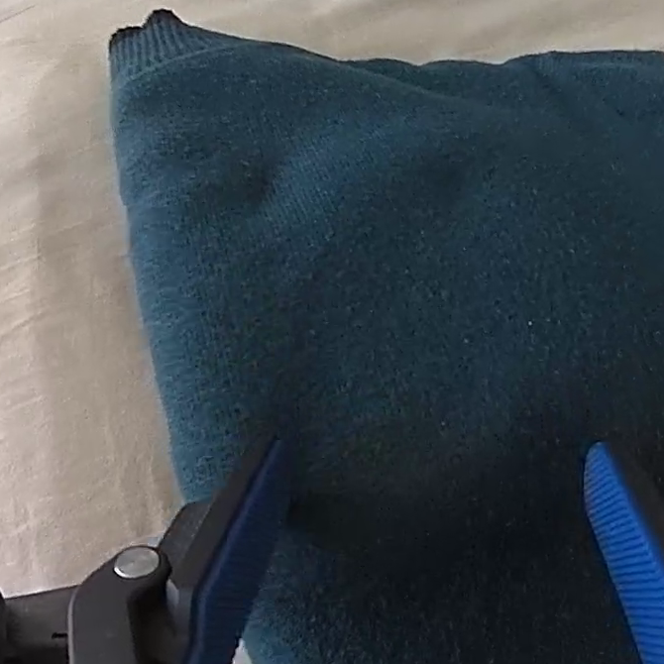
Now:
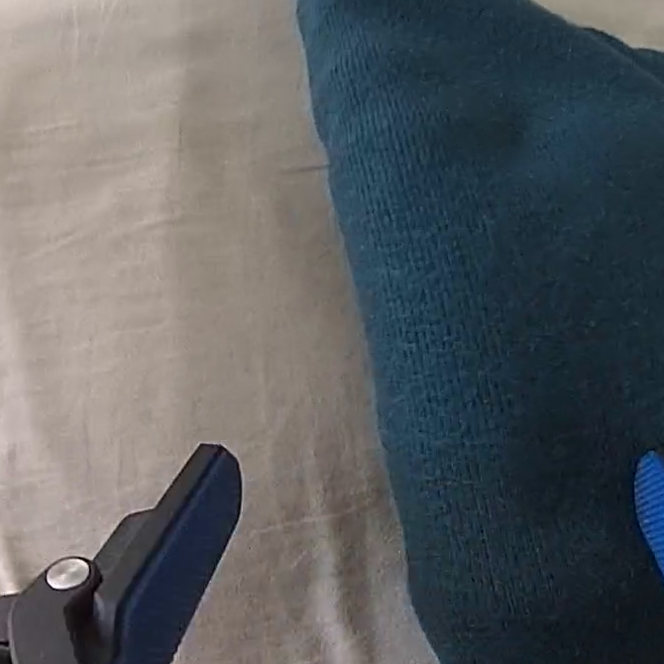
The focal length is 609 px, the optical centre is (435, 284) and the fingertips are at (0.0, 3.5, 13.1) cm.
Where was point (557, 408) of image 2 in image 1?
[280, 409]
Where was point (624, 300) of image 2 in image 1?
[348, 305]
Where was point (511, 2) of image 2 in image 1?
[278, 63]
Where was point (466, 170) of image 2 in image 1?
[208, 228]
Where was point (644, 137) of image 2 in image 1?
[388, 151]
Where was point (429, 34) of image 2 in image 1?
[199, 115]
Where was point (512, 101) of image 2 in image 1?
[266, 155]
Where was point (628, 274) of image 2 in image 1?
[354, 281]
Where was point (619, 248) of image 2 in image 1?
[346, 260]
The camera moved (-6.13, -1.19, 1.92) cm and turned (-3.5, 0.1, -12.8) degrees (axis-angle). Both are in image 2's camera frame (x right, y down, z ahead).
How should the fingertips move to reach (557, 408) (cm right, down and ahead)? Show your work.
Same point in image 1: (280, 409)
Lens distortion: small
Corrected for the turn = (280, 409) rotated by (3.5, -0.1, 12.8) degrees = (261, 334)
Shift in x = 261 - 557 = -296 px
Pixels from centre = 261 - 435 = -174 px
Depth = (focal length × move right - pixels from centre × move ahead) / shift = (609 × (-6.13) - (-174) × 1.92) / (-296) = (-3733.17 - (-334.08)) / (-296) = -3399.09 / (-296) = 11.5 cm
Right of the camera = (x - centre x) × depth / focal length = (557 - 435) × 11.5 / 609 = 2.3 cm
Down from the camera = (y - centre y) × depth / focal length = (408 - 284) × 11.5 / 609 = 2.3 cm
From the fingertips = (right, down, depth) - fingertips = (2.3, 2.3, 11.5) - (0.0, 3.5, 13.1) = (2.3, -1.2, -1.6) cm
Between the fingers? maybe
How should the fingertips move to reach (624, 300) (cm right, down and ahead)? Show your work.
Same point in image 1: (348, 305)
Lens distortion: small
Corrected for the turn = (348, 305) rotated by (3.5, -0.1, 12.8) degrees = (349, 248)
Shift in x = 349 - 624 = -275 px
Pixels from centre = 349 - 435 = -86 px
Depth = (focal length × move right - pixels from centre × move ahead) / shift = (609 × (-6.13) - (-86) × 1.92) / (-275) = (-3733.17 - (-165.12)) / (-275) = -3568.05 / (-275) = 13.0 cm
Right of the camera ≈ 4.2 cm
Down from the camera ≈ 0.3 cm
From the fingertips = (right, down, depth) - fingertips = (4.2, 0.3, 13.0) - (0.0, 3.5, 13.1) = (4.2, -3.2, -0.1) cm
Between the fingers? no
